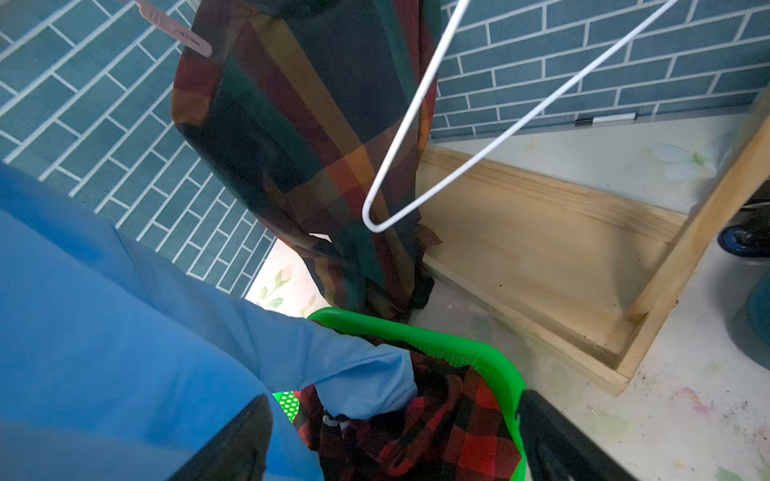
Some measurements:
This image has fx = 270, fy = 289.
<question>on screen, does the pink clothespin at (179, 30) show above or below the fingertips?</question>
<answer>above</answer>
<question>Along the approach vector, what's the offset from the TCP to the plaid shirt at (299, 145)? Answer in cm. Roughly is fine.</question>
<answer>34</answer>
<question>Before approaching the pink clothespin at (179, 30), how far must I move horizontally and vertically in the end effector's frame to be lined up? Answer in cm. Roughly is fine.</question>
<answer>left 21 and up 15</answer>
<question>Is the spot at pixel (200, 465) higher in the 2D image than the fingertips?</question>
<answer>no</answer>
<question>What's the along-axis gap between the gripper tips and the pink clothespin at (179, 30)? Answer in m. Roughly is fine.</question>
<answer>0.27</answer>
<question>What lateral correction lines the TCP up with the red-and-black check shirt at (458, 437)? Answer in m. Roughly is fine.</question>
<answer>right 0.08</answer>
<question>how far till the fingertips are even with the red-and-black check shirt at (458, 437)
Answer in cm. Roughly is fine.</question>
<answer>12</answer>
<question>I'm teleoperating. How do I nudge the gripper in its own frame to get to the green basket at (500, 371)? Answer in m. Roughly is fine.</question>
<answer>right 0.13, down 0.18 and forward 0.17</answer>
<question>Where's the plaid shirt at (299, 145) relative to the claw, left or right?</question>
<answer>left</answer>
